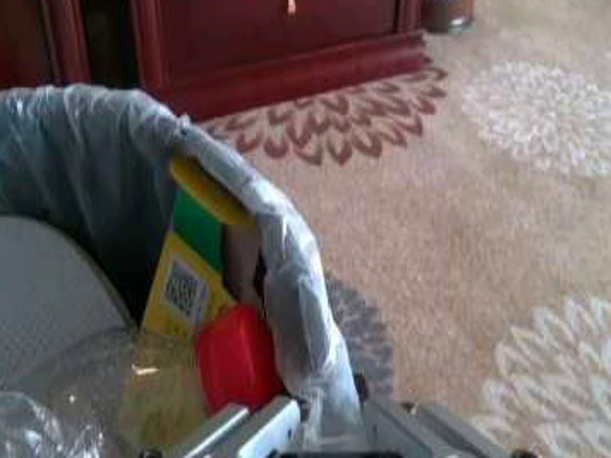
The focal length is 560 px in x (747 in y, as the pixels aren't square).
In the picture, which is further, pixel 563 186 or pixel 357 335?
pixel 563 186

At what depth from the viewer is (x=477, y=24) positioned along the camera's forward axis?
4.437 ft

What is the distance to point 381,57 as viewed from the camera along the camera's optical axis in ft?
3.746

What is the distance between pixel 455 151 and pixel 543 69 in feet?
1.179

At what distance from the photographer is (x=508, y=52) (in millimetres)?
1261

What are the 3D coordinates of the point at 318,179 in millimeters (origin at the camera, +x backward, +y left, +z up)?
(-933, -21, 63)

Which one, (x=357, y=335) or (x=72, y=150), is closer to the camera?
(x=72, y=150)

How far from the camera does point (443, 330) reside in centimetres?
73.0

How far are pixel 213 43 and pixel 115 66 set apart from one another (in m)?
0.180

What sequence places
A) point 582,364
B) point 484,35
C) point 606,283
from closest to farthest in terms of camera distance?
point 582,364, point 606,283, point 484,35

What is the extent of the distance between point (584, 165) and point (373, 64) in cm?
41.6

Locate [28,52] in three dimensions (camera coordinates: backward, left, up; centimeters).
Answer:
(-76.4, 38.9, 18.6)

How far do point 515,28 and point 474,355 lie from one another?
0.855m

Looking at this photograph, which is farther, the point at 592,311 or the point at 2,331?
the point at 592,311

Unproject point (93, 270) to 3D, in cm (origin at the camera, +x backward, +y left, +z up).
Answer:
(-23.6, 9.1, -1.3)

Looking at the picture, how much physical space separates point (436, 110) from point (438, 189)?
0.687 feet

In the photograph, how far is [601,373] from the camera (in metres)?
0.692

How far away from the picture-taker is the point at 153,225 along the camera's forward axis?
23.1cm

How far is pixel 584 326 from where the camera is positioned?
74.0 cm

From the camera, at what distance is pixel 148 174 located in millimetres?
215

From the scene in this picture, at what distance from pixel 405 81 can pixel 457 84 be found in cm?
10.4

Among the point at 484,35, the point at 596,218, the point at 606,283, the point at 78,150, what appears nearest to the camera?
the point at 78,150

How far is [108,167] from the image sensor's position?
8.58 inches
